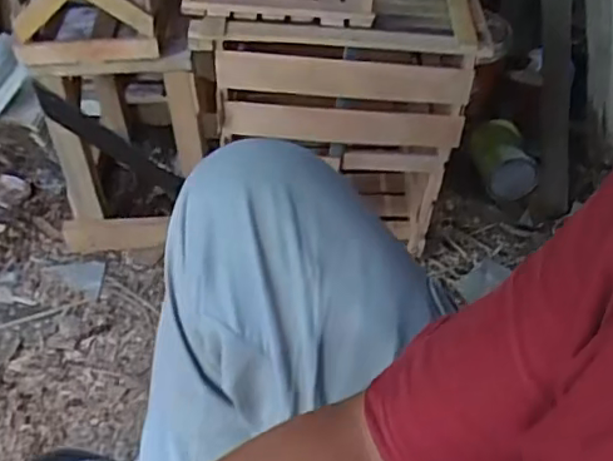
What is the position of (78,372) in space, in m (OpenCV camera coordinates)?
(-0.332, 0.208, 1.039)

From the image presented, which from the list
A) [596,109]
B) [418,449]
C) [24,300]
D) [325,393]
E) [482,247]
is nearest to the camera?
[418,449]

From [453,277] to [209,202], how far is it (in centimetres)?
80.3

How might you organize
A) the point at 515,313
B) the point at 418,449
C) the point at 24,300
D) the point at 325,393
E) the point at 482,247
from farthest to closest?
the point at 482,247
the point at 24,300
the point at 325,393
the point at 418,449
the point at 515,313

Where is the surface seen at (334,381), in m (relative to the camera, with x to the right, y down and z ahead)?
(0.018, 0.099, 0.455)

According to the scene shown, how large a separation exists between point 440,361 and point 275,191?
183mm

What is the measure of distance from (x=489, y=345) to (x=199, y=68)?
0.866 m

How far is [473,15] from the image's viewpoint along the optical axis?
1028mm

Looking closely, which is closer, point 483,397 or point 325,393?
point 483,397

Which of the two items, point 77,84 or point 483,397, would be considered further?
point 77,84

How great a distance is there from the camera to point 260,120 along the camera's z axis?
1.000 m

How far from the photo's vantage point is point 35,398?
100.0 cm

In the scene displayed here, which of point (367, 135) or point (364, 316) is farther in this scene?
point (367, 135)

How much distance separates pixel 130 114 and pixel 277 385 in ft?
3.661

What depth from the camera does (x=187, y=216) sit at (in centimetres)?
49.3

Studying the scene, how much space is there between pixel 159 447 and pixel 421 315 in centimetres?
28.2

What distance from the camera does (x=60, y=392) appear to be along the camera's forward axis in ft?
3.328

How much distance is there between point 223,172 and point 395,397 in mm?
217

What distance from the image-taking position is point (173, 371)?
0.581 metres

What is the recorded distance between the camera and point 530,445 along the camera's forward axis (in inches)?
11.02

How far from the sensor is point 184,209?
502 millimetres

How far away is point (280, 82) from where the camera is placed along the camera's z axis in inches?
37.30

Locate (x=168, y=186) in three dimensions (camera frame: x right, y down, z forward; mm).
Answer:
(-235, -75, 1220)
